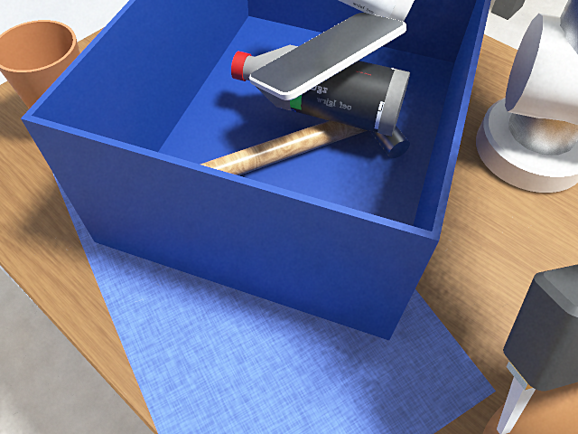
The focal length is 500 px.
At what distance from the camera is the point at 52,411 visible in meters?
1.003

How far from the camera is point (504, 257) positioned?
19.46 inches

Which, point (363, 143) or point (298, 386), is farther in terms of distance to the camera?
point (363, 143)

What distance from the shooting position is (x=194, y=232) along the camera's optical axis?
0.407 metres

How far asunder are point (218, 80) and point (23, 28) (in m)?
0.218

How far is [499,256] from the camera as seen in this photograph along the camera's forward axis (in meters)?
0.495

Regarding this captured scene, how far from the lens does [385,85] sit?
0.494 m

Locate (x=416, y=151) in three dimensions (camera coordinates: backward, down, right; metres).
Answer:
(-0.566, -0.074, 0.145)

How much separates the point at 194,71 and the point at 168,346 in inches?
12.72

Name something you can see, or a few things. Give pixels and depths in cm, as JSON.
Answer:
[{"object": "bottle", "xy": [341, 94], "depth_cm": 50.3}, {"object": "phone", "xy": [326, 55], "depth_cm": 47.9}]

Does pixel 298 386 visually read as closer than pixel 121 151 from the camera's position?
No

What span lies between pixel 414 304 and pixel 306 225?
17.8 cm

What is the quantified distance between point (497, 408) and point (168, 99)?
44.0cm

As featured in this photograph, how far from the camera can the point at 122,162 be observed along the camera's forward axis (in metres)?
0.357

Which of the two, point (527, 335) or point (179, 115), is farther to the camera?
point (179, 115)

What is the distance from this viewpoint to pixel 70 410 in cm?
100.4

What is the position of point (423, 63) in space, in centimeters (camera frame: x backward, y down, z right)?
(-65.1, -19.9, 17.5)

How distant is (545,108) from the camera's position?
0.467m
